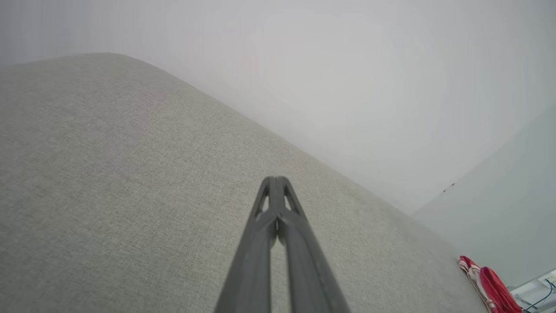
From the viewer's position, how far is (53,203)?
0.536 ft

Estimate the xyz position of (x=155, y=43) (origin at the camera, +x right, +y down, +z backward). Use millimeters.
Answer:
(-303, -264, -519)

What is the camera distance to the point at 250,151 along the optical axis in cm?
33.8

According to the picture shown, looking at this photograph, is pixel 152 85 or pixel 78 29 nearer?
pixel 152 85

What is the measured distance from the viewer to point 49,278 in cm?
13.6

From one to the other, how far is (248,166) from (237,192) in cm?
5.7

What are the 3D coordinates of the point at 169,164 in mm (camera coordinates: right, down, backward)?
(-123, 16, -241)

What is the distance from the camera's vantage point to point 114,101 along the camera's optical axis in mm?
282

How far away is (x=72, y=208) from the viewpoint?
0.17 metres

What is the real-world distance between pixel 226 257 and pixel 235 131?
0.22m

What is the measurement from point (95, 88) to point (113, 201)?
19.5 cm

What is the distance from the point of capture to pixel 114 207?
184mm

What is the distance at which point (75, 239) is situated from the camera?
15.6 cm

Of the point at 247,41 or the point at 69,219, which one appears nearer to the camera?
the point at 69,219

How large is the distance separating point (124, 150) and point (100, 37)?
47.5cm

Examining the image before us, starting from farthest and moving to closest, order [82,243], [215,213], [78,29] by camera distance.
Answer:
[78,29], [215,213], [82,243]

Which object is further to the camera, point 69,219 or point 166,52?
point 166,52

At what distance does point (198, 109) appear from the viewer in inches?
14.36

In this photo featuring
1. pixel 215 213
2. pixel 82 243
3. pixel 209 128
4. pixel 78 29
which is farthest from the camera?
pixel 78 29

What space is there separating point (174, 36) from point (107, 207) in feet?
1.57

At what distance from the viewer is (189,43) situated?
0.52m

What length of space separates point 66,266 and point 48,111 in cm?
17.9

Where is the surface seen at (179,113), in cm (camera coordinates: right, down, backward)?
(-15.0, -5.6, -32.5)
